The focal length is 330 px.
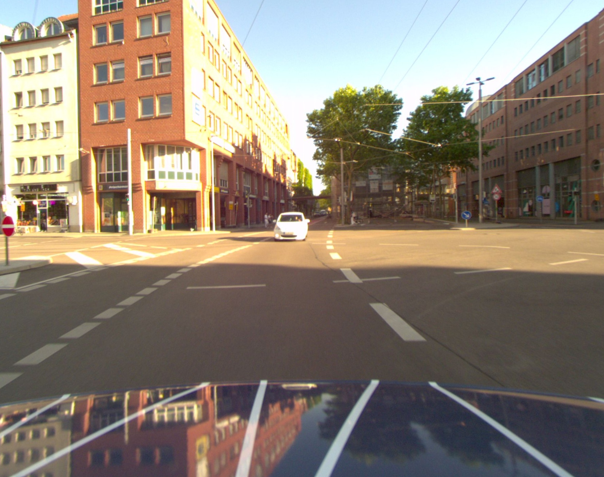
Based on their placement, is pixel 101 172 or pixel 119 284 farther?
pixel 101 172

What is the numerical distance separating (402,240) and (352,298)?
74.0 ft

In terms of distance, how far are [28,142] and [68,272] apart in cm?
2612

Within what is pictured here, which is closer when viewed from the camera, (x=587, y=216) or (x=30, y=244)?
(x=30, y=244)

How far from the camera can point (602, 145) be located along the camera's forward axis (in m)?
34.8

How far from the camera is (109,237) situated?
23973 millimetres

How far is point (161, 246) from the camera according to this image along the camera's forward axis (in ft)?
52.5

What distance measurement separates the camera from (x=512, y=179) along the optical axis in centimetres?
5254

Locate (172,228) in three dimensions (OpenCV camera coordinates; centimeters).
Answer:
(-1276, -96, 3062)

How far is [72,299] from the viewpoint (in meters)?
6.19

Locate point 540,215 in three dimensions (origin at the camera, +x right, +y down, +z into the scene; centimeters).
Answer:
(2975, -307, 4593)

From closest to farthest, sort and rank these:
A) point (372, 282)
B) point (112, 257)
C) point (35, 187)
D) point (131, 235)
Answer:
point (372, 282) < point (112, 257) < point (131, 235) < point (35, 187)

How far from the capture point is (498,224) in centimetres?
5950

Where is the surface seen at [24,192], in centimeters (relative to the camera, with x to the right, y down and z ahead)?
(-2507, -405, 2646)

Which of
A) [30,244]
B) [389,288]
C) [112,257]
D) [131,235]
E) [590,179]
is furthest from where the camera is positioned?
[590,179]

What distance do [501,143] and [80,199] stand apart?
58831 millimetres

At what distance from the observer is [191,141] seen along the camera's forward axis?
24955mm

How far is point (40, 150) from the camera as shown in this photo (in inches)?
1017

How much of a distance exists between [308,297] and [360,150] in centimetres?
2990

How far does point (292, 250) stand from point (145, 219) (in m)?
14.8

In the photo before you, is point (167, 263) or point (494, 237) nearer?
point (167, 263)

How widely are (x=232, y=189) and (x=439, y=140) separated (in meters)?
28.1

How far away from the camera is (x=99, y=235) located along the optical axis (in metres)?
25.2
